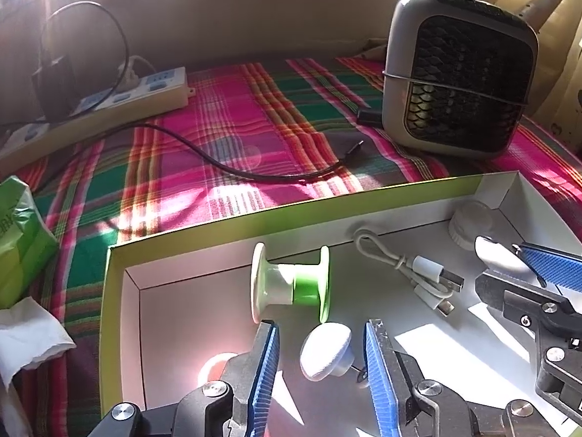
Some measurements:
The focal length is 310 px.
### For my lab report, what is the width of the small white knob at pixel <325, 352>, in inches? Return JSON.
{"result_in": 0.8}

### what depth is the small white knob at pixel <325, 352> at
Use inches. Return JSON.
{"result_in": 4.3}

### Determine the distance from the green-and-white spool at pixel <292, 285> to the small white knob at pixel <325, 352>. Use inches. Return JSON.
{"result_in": 1.2}

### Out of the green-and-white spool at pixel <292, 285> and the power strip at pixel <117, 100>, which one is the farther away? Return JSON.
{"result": "power strip"}

